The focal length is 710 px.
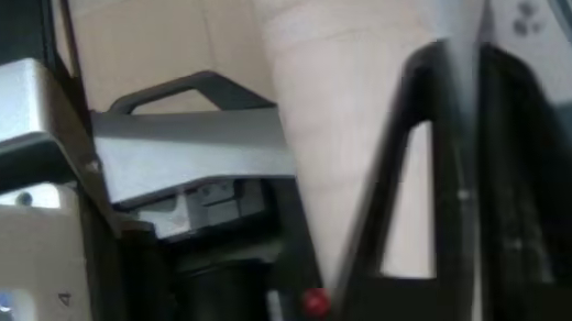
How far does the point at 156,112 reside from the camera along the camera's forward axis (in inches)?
37.04

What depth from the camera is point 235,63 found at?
46.41 inches

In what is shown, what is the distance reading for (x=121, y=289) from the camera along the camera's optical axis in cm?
52.4

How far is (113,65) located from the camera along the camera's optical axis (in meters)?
1.280

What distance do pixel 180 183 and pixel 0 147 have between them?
39.8 cm

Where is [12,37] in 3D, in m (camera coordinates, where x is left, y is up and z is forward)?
(0.185, 0.086, 0.516)

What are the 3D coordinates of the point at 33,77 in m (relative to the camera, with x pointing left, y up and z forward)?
(0.165, 0.057, 0.499)

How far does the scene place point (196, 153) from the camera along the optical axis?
2.869 feet

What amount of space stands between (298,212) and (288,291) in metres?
0.087

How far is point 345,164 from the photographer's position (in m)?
0.247

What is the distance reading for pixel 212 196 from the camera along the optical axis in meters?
0.892

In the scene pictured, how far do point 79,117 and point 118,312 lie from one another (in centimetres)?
13.7

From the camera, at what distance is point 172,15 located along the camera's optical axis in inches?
49.12

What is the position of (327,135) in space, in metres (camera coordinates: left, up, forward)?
(-0.015, 0.009, 0.253)

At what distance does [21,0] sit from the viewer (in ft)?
1.717

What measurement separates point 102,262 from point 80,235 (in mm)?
28
